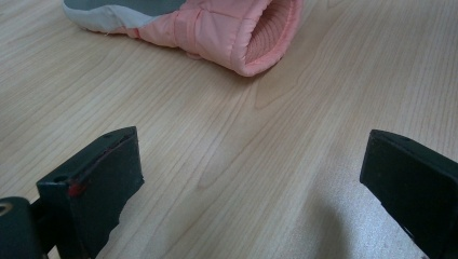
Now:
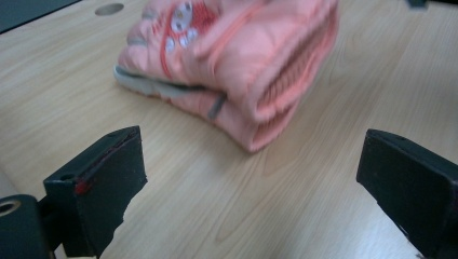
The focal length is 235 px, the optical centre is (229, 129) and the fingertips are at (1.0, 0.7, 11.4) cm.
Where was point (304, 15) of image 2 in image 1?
out of view
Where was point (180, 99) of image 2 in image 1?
[150, 26]
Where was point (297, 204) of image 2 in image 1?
[299, 138]
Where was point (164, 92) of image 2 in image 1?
[130, 21]
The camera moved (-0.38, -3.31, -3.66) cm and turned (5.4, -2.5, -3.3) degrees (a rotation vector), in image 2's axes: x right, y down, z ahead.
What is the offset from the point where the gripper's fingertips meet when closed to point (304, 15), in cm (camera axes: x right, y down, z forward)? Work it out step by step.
Match in image 1: out of view, so can't triangulate
Estimated depth ≈ 15.9 cm
Right of the camera = (x - centre x) · depth / focal length = (304 - 229) · 15.9 / 235 = 5.1 cm
Down from the camera = (y - centre y) · depth / focal length = (15 - 129) · 15.9 / 235 = -7.7 cm
From the fingertips = (right, down, depth) - fingertips = (5.1, -7.7, 15.9) - (1.0, 0.7, 11.4) = (4.1, -8.4, 4.5) cm
Between the fingers? no
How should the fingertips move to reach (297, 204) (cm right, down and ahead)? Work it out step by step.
Match in image 1: (299, 138)
Lens distortion: small
Corrected for the turn = (299, 138) rotated by (-5.4, 2.5, 3.3) degrees = (310, 165)
Disparity in y = 165 - 204 = -39 px
Pixels from centre = 165 - 129 = 36 px
Depth = (focal length · move down - pixels from centre · move ahead) / disparity = (235 · (-3.31) - 36 · (-3.66)) / (-39) = (-777.85 - (-131.76)) / (-39) = -646.09 / (-39) = 16.6 cm
Right of the camera = (x - centre x) · depth / focal length = (297 - 229) · 16.6 / 235 = 4.8 cm
Down from the camera = (y - centre y) · depth / focal length = (204 - 129) · 16.6 / 235 = 5.3 cm
From the fingertips = (right, down, depth) - fingertips = (4.8, 5.3, 16.6) - (1.0, 0.7, 11.4) = (3.8, 4.6, 5.2) cm
Between the fingers? no
